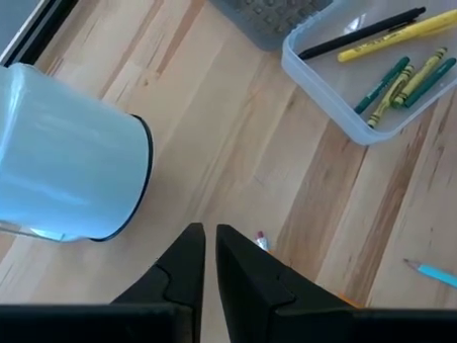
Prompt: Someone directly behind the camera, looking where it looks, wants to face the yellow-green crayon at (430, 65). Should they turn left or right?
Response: right

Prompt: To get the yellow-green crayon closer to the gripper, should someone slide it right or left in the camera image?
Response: left

